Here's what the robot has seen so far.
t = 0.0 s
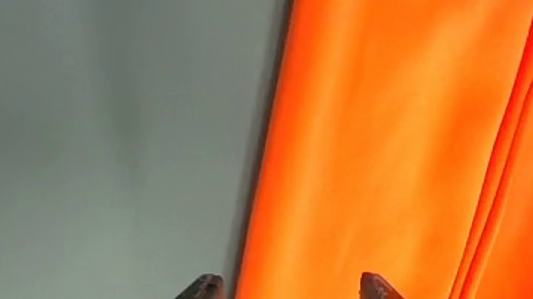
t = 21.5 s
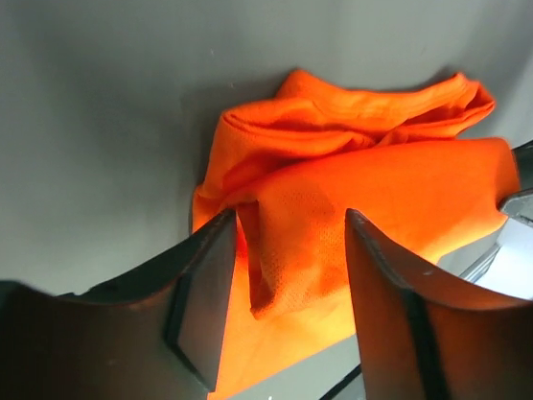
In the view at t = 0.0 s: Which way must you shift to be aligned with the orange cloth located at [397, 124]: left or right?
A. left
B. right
B. right
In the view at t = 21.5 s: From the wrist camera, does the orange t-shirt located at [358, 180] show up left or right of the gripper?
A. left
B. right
B. right
